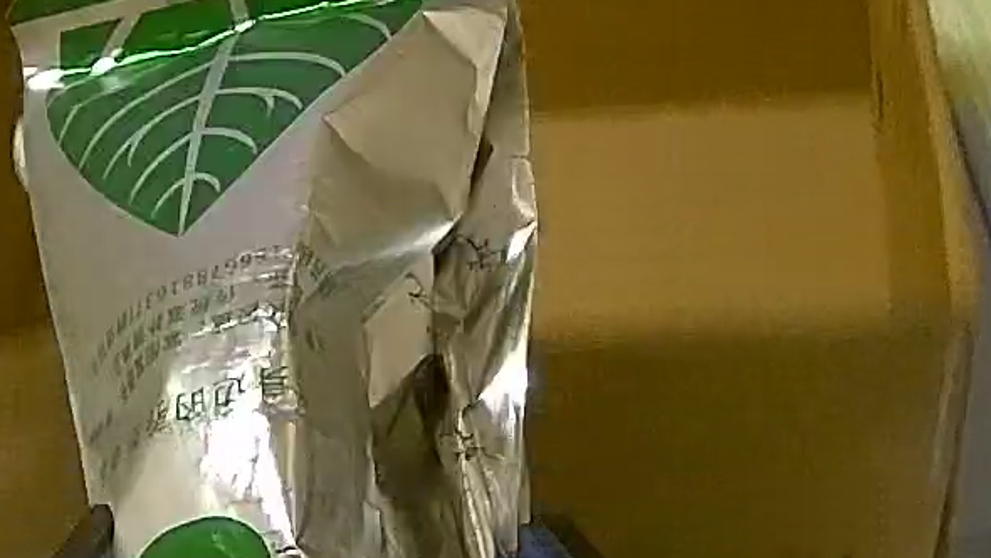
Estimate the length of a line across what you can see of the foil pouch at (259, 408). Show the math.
Physical span ≈ 4.9 cm
Endpoints: (77, 424), (525, 385)
Span in the image = √((525 − 77)² + (424 − 385)²) = 450 px
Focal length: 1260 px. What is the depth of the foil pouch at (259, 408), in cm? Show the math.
Depth = focal length × physical span ÷ span in the image = 1260 × 4.9 ÷ 450 = 13.7 cm
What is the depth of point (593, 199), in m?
0.438
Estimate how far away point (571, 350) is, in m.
0.237
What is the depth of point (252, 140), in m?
0.143
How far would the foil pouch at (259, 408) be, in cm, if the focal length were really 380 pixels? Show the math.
Depth = focal length × physical span ÷ span in the image = 380 × 4.9 ÷ 450 = 4.1 cm
